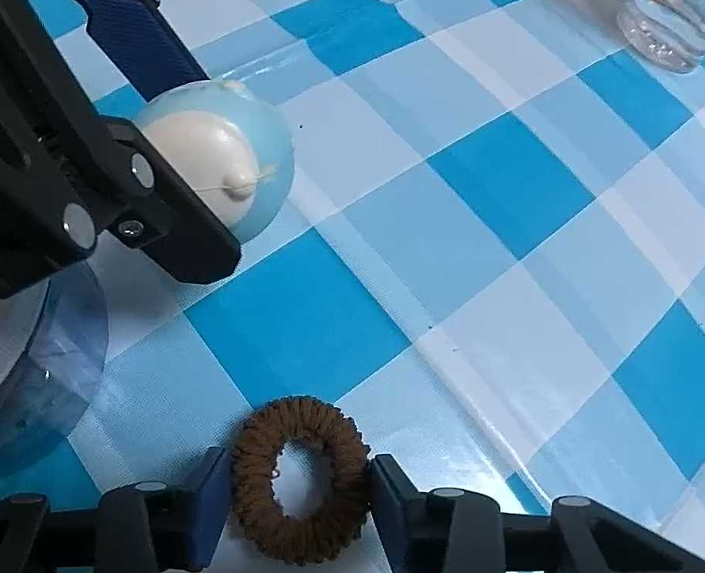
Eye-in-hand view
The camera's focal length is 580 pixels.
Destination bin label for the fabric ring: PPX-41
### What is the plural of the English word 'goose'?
It is 'geese'.

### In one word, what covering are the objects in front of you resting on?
Tablecloth

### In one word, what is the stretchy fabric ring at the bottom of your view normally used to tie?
Hair

### depth of the point at (x=128, y=213)
Roughly is fine.
99 mm

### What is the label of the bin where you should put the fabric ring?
The destination bin label is PPX-41.

### Which is farther out, the point at (x=324, y=51) or the point at (x=17, y=257)?
the point at (x=324, y=51)

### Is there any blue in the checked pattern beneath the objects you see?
Yes, there is blue in the checked pattern.

### How far away from the viewer does the brown hair scrunchie at (x=299, y=501) sit? Roughly is fine.
165 mm

